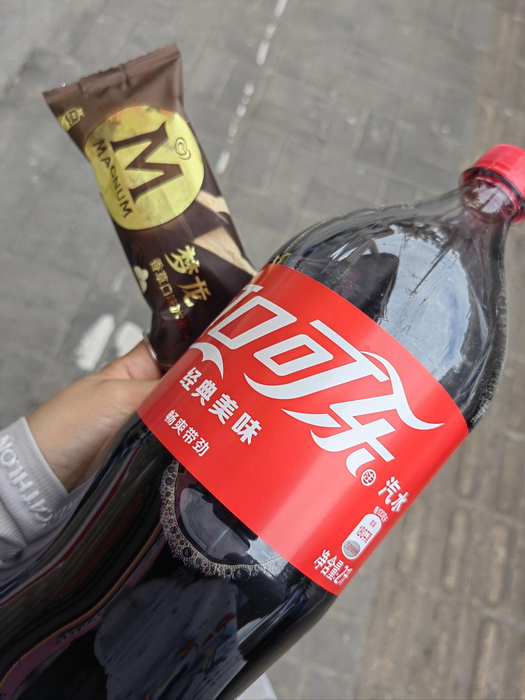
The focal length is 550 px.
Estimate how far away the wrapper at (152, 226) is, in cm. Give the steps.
Edge pixels: (97, 71), (206, 327)
Real size: about 14.1 cm
Apparent size = sqrt((206 - 97)^2 + (327 - 71)^2) = 278 px
Distance = focal length * real size / apparent size = 550 * 14.1 / 278 = 27.9 cm
